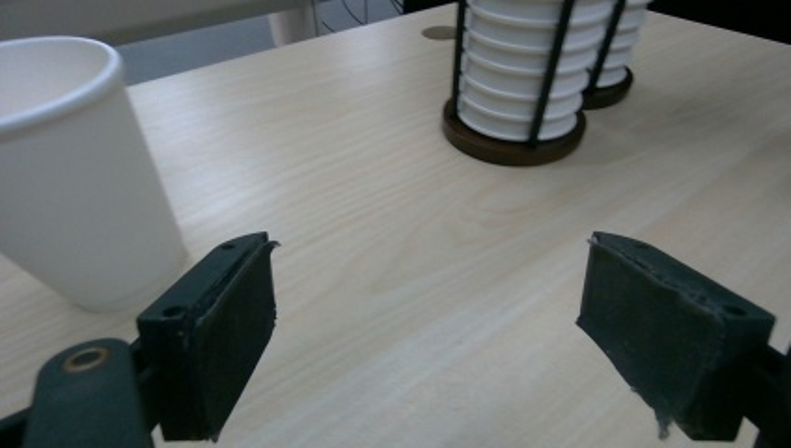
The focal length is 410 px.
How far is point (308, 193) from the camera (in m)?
0.261
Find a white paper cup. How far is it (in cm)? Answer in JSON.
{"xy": [88, 230], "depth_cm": 16.4}
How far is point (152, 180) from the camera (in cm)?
18.9
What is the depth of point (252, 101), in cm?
35.6
